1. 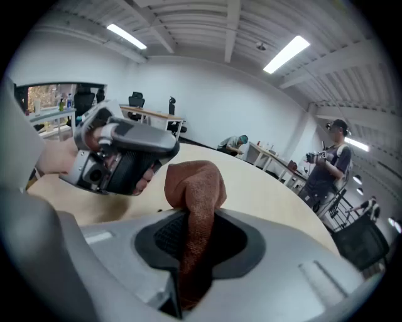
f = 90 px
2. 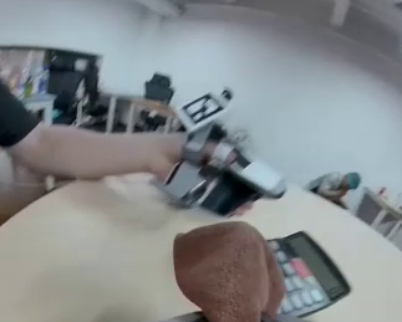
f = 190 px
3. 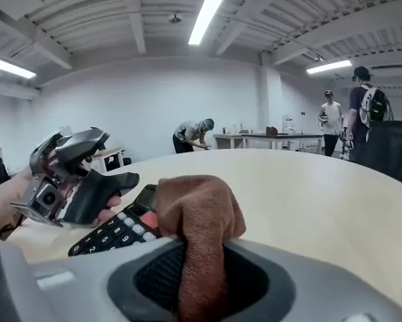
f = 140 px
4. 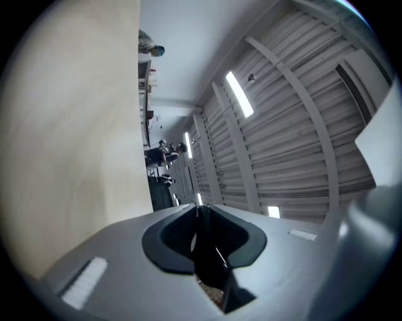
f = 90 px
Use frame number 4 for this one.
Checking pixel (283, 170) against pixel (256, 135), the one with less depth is pixel (283, 170).
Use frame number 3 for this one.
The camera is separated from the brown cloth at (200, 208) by 0.09m.
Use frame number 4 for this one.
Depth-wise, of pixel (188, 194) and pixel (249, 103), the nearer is pixel (249, 103).
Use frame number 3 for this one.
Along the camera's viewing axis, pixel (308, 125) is 4.04m out.
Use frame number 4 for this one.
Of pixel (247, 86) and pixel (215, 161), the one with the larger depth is pixel (215, 161).
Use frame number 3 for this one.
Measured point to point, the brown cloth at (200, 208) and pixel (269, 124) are 3.94m apart.
